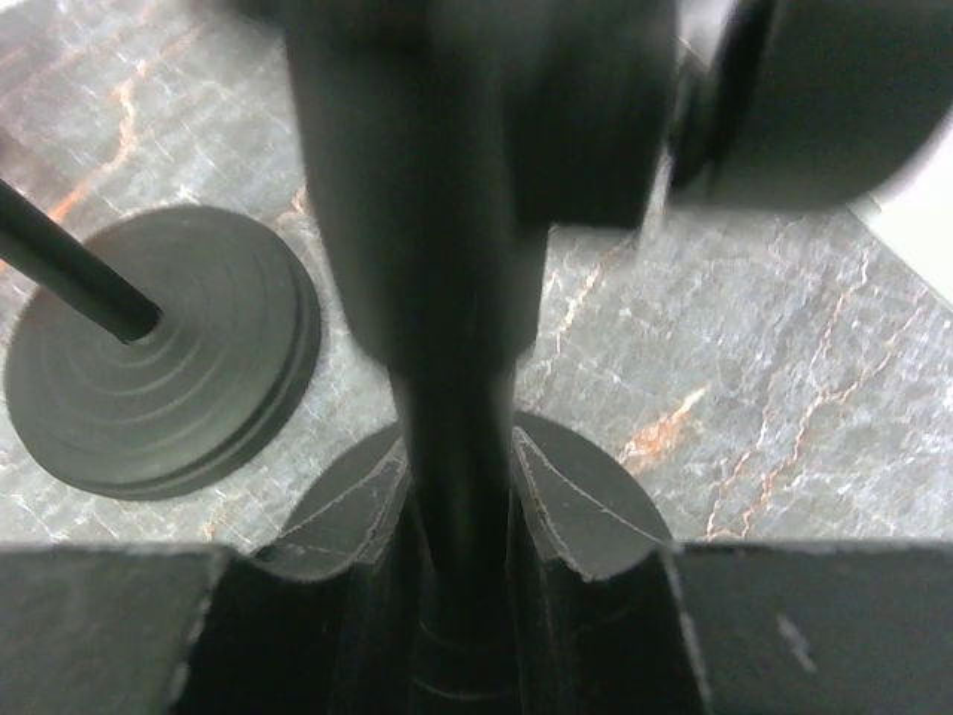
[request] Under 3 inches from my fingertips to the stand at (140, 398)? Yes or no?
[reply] No
